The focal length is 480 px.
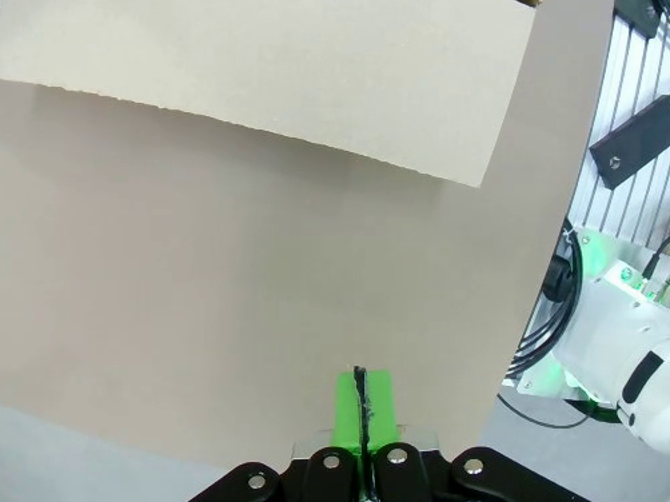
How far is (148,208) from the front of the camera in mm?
388

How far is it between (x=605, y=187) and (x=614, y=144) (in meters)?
0.06

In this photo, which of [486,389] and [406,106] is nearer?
[406,106]

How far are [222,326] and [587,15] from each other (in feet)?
1.43

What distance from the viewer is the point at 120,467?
1.53 metres

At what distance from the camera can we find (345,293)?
1.377ft

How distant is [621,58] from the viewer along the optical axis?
0.51m

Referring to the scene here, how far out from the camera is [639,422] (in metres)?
0.40

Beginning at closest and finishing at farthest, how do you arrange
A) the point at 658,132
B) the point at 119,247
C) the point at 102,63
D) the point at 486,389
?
1. the point at 102,63
2. the point at 119,247
3. the point at 486,389
4. the point at 658,132

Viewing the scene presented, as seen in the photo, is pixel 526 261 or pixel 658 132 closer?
pixel 526 261

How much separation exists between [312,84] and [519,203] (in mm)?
230

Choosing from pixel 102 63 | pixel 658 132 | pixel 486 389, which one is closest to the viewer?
pixel 102 63

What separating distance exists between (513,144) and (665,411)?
11.62 inches

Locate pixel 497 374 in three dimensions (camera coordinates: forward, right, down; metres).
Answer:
(0.455, 0.163, 0.122)

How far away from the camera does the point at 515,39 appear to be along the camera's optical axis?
0.26m

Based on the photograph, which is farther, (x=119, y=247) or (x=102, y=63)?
(x=119, y=247)

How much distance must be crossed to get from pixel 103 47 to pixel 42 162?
17.5 cm

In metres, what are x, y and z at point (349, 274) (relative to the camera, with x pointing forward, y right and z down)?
(0.415, 0.012, 0.020)

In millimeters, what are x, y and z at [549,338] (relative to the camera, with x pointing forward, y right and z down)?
(558, 268, 108)

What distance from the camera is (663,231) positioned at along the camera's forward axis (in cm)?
57.6

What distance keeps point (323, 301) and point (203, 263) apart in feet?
0.36

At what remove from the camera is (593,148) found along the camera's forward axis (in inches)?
20.96

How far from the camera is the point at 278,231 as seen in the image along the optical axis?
40.0 cm
